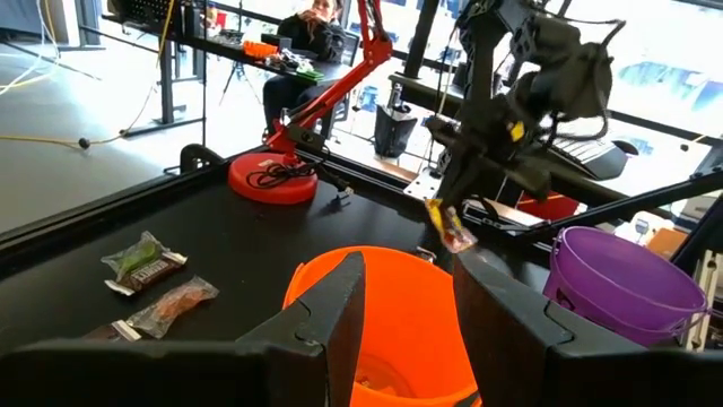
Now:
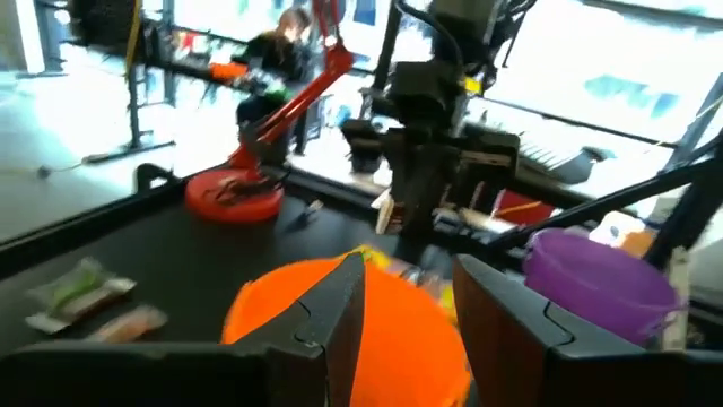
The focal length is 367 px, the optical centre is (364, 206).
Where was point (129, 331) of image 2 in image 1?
[187, 301]
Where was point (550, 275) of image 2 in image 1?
[576, 271]
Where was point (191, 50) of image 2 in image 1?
[223, 27]
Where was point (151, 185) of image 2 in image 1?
[197, 166]
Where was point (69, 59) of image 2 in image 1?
[105, 33]
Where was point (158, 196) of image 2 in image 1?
[203, 175]
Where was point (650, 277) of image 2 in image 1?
[676, 278]
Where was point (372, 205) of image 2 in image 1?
[403, 193]
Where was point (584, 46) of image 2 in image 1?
[626, 32]
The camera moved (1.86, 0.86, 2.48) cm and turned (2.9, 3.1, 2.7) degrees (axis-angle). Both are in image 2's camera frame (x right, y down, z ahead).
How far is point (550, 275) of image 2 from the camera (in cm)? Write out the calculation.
In image 1: (576, 271)
Lens distortion: small
With the camera's turn undone = (576, 271) rotated by (-2.9, -3.1, -2.7) degrees = (555, 279)
Parallax in x = 555 - 550 = 5 px, too small to triangulate
Depth by eye ≈ 37.1 cm
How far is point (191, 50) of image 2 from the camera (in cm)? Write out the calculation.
In image 1: (223, 27)
Lens distortion: small
With the camera's turn undone = (223, 27) rotated by (-2.9, -3.1, -2.7) degrees = (195, 53)
Parallax in x = 195 - 191 = 4 px, too small to triangulate
Depth by eye ≈ 238.8 cm
